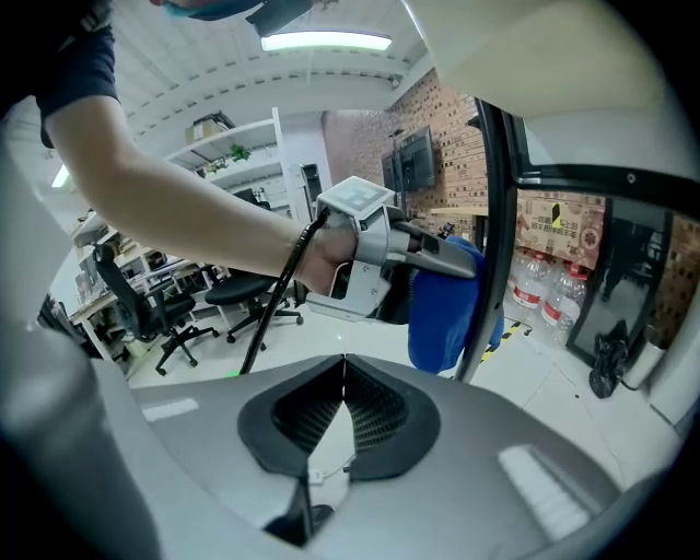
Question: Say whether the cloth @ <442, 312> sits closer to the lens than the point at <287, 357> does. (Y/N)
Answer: Y

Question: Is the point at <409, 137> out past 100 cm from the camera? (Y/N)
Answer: Y

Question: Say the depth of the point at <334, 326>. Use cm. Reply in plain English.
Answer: The z-distance from the camera to the point at <334, 326> is 127.2 cm.

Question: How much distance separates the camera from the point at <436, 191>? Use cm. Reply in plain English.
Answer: The point at <436, 191> has a depth from the camera of 181.6 cm.

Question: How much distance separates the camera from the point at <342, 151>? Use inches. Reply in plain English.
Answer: From where the picture was taken, the point at <342, 151> is about 158.0 in away.

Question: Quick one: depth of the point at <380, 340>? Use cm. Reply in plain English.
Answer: Measured from the camera, the point at <380, 340> is 103.9 cm away.

